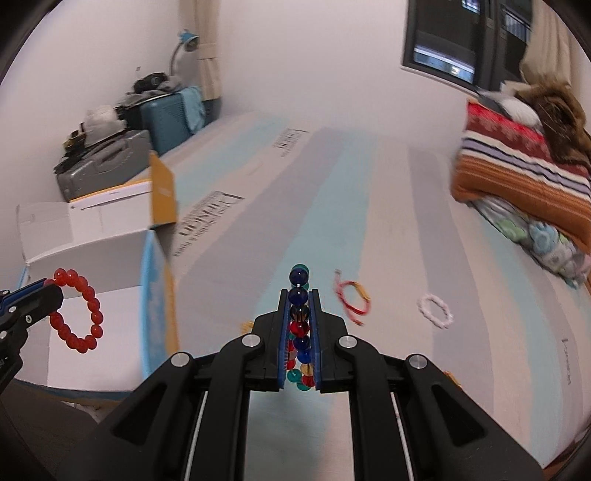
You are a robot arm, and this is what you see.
Measure the straight-line distance from the surface at (161, 237) to the surface at (141, 297). Use cm. Format: JSON
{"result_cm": 28}
At what distance from the camera does the surface at (197, 276) appear? Use cm. Format: JSON
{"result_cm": 38}
Which one's further back, the surface at (161, 237) or the surface at (141, 297)? Format: JSON
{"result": "surface at (161, 237)"}
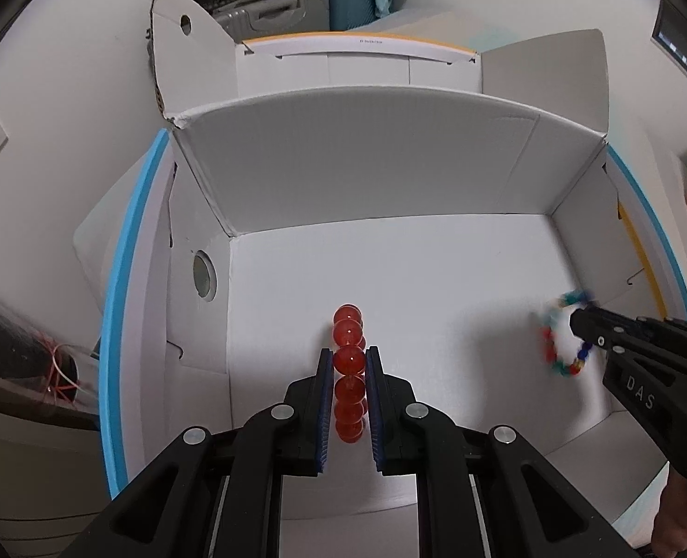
Measure the straight-line distance from the surface at (322, 400) to the surface at (273, 120). Use cm. Format: JSON
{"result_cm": 14}
At what distance from the camera does the surface at (322, 400) appear? Use cm. Format: JSON
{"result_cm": 9}
Which one's further back, the surface at (469, 404) or the surface at (106, 274)? Format: JSON
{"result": "surface at (106, 274)"}
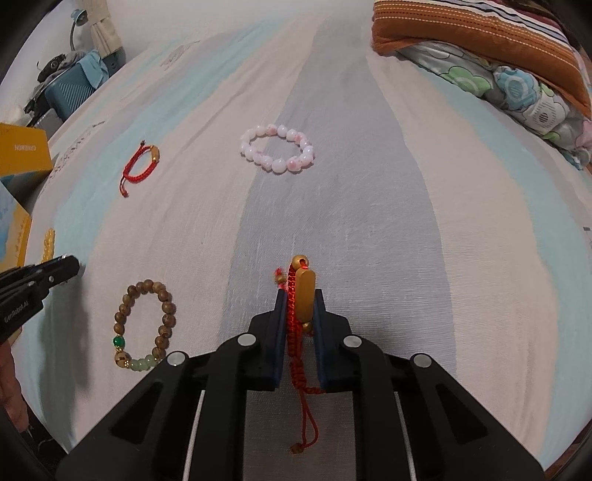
Measure the straight-line distance from the surface at (310, 374) to the surface at (245, 225). Use cm. Format: JSON
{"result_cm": 11}
At what distance from the camera does the surface at (310, 374) appear? Use cm. Format: JSON
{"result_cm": 10}
Which one's further back, the surface at (245, 225) or the surface at (142, 113)? Format: JSON
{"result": "surface at (142, 113)"}
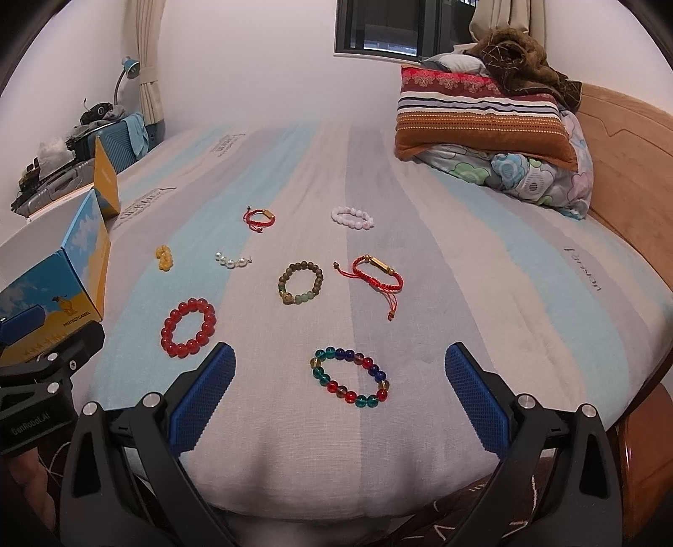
Measure the straight-line distance from the surface at (280, 320) to the surface at (293, 196). Use cm. Format: JSON
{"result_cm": 34}
At what distance from the camera does the surface at (190, 466) appear? Use cm. Format: JSON
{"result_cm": 14}
Which one's further back, the surface at (293, 196) or the surface at (457, 384)? Format: JSON
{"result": "surface at (293, 196)"}
